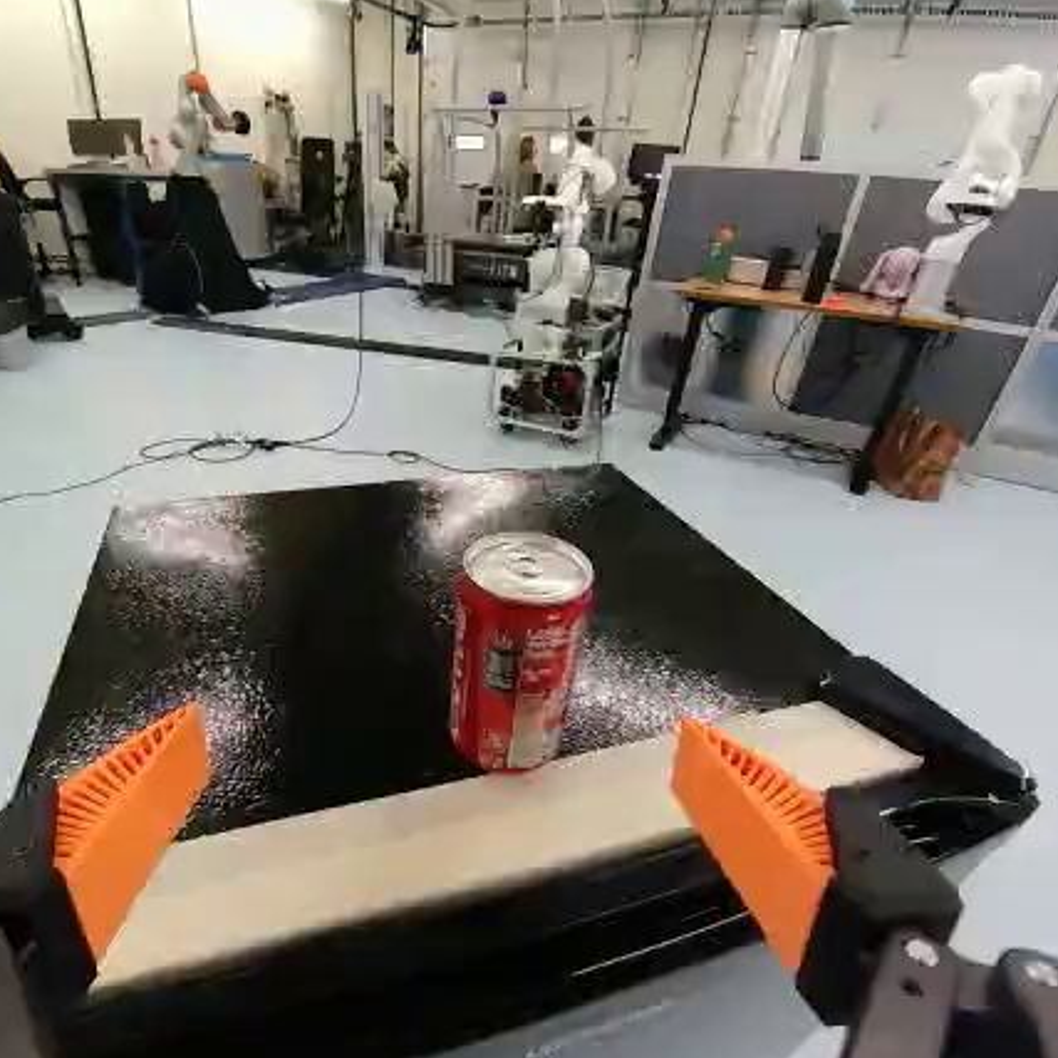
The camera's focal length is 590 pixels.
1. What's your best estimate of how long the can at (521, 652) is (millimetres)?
approximately 113 mm
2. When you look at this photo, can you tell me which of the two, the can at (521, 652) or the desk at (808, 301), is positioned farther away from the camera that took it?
the desk
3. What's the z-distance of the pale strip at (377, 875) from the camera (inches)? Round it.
approximately 10 in
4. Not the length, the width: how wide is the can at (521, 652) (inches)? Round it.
approximately 2 in
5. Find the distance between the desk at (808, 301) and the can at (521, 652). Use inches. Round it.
approximately 117 in
